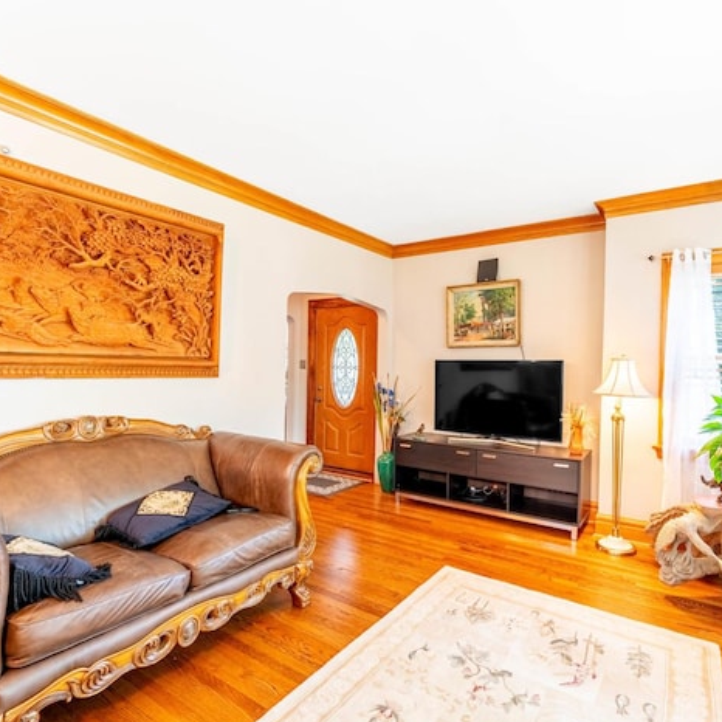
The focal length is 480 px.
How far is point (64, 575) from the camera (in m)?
1.68
